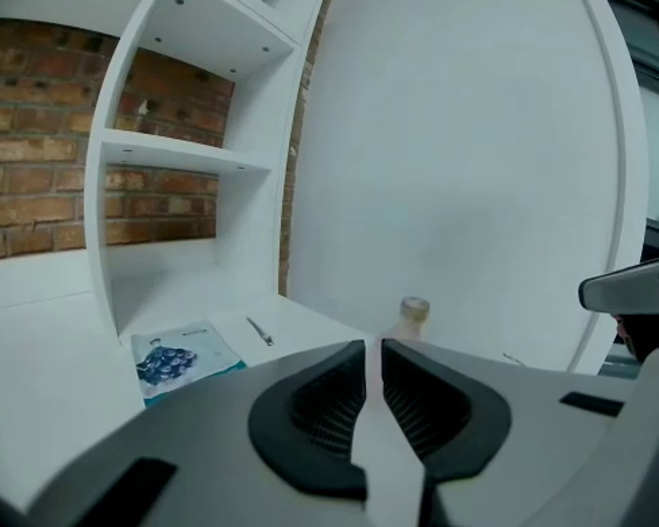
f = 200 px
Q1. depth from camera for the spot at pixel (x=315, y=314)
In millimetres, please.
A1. Approx. 370 millimetres.

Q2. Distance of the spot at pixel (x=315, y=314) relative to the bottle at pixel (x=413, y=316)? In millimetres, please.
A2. Approx. 211 millimetres.

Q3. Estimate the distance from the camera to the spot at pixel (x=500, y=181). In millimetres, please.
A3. Approx. 368 millimetres.

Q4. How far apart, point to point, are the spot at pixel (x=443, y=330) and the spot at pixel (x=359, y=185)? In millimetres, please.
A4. Approx. 505 millimetres.

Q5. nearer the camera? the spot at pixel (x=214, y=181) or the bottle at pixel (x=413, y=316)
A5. The bottle at pixel (x=413, y=316).

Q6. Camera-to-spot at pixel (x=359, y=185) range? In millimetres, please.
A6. Approx. 595 millimetres.

